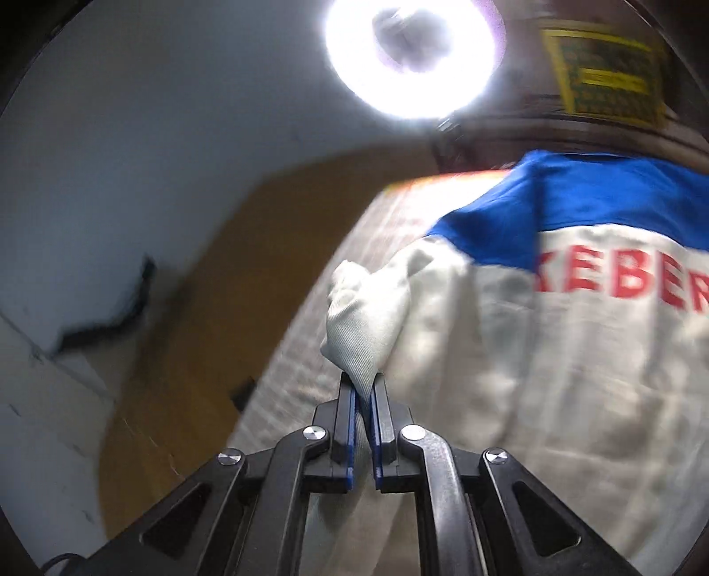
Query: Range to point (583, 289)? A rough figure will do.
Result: 16 centimeters.
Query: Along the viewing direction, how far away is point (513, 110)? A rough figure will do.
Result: 56 centimeters.
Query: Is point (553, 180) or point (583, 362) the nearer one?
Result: Point (583, 362).
